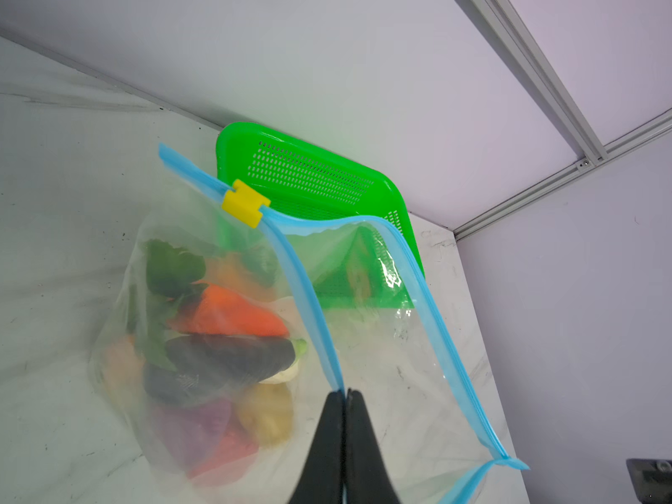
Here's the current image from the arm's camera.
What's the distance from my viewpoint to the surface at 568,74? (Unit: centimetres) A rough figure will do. Close to 48 cm.
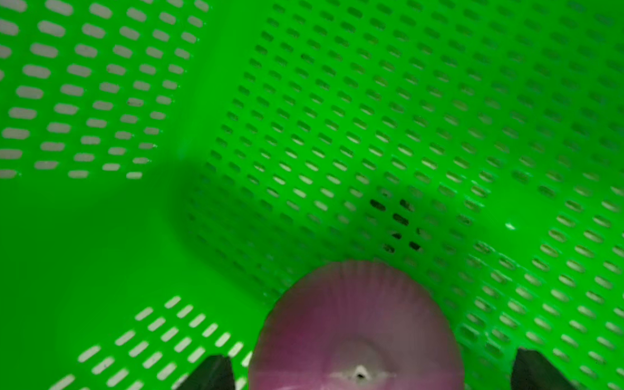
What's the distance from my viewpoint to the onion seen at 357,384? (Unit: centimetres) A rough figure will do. Close to 12 cm.
